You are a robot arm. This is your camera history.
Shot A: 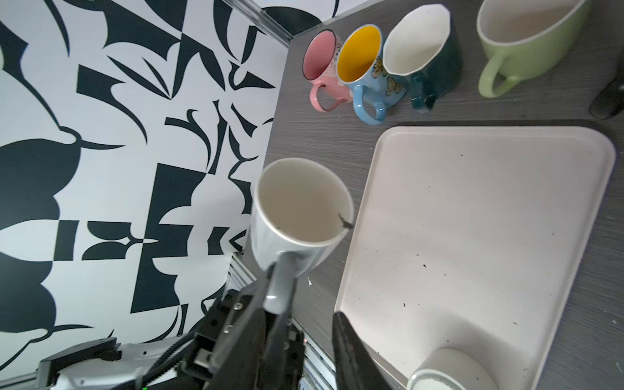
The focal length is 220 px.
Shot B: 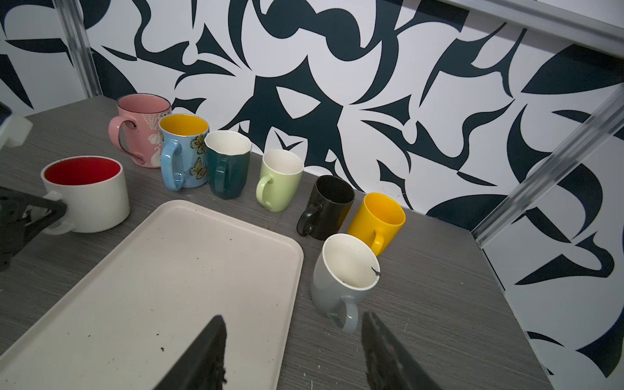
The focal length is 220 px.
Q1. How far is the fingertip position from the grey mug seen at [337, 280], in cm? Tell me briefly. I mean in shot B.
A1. 18.6 centimeters from the fingertips.

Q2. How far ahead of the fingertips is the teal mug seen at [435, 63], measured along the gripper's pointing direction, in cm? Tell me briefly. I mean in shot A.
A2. 25.3 centimeters ahead.

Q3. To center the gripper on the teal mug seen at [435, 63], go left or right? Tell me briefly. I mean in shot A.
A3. Right, as far as I can tell.

